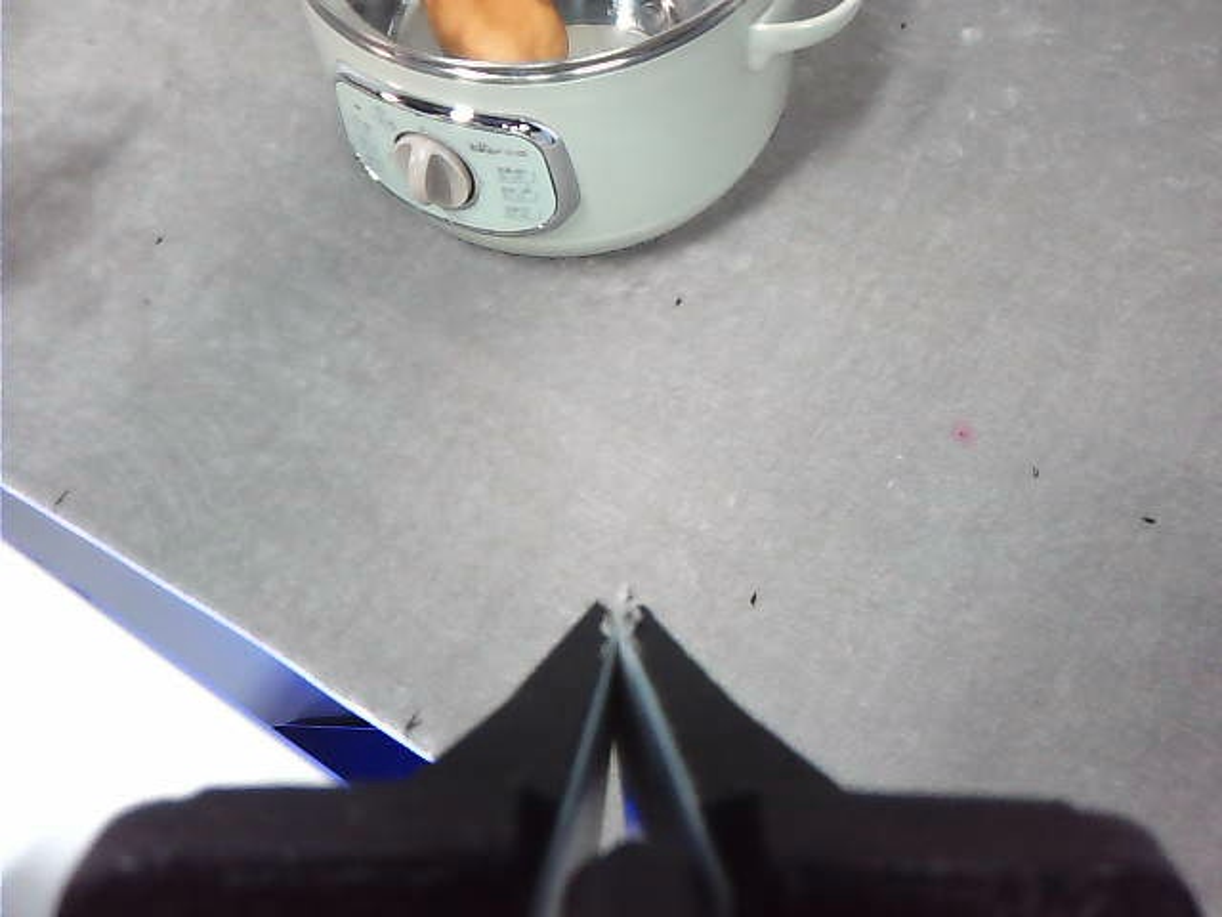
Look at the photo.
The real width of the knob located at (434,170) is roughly 3 cm.
